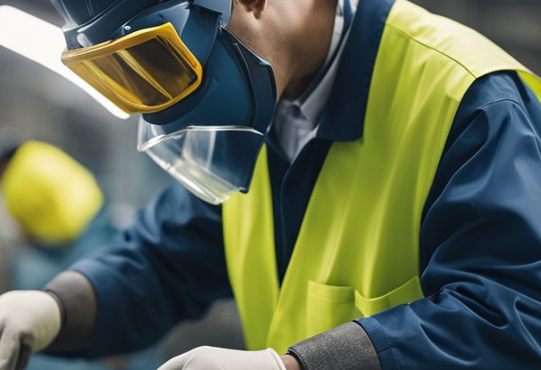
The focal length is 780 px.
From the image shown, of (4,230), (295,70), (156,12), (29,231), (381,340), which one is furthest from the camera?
(4,230)

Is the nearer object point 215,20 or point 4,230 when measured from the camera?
point 215,20

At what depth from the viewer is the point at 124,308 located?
1.46 m

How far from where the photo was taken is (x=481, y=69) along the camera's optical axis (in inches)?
44.3

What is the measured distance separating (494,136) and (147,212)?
779mm

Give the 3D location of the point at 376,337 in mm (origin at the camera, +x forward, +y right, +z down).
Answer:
(958, 131, 189)

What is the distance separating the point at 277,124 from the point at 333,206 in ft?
0.78

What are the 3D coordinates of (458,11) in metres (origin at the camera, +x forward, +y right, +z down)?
(6.64, 1.59, -1.47)

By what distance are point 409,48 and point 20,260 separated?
376 cm

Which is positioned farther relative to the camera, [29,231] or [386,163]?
[29,231]

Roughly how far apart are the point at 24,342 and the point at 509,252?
0.83 metres

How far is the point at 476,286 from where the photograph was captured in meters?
0.97

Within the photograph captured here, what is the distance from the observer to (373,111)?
1.23m

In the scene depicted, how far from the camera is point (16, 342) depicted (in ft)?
4.30

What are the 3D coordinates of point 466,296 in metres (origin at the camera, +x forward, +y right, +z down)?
(0.98, 0.25, 0.14)

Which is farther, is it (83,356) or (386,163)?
(83,356)

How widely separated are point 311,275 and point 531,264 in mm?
373

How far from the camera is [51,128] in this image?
12018mm

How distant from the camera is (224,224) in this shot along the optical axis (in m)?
1.47

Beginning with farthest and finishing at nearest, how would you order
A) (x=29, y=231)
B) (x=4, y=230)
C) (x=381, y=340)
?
(x=4, y=230)
(x=29, y=231)
(x=381, y=340)

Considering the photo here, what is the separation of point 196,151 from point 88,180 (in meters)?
2.55

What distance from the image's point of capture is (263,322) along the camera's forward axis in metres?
1.37

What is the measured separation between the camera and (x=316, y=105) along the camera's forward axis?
135 cm
